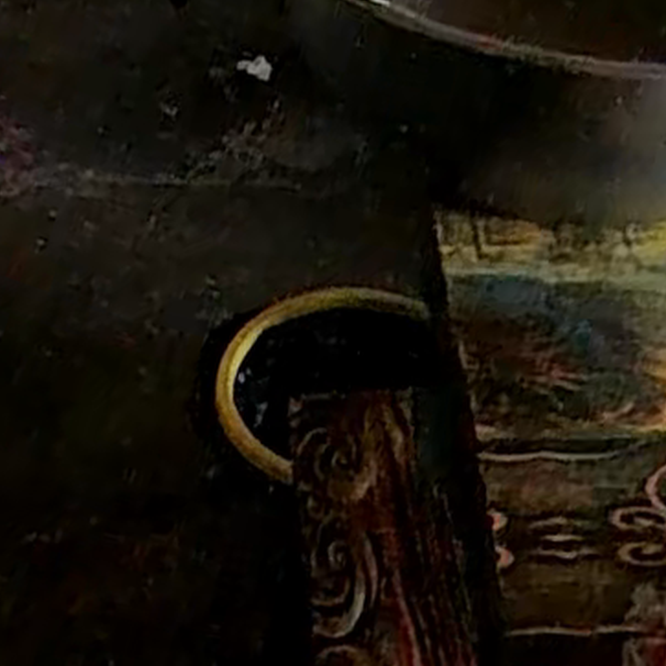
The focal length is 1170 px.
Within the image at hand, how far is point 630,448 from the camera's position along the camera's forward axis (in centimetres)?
50.3

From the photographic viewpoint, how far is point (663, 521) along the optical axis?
0.47 metres

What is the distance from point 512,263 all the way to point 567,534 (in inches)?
6.54

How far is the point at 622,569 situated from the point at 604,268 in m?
0.18

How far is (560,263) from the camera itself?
0.59 metres

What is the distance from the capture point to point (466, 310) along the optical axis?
0.57 meters

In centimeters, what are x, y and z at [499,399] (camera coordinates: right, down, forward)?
(7.5, 3.0, 52.2)

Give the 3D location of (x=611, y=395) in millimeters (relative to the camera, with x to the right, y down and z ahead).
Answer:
(127, 28, 526)

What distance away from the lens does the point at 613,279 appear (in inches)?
22.84

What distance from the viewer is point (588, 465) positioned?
0.49 metres

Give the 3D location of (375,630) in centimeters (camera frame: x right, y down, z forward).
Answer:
(2.8, 19.2, 75.8)

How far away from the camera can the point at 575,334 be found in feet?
1.82

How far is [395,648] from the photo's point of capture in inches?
29.20

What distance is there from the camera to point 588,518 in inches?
18.69
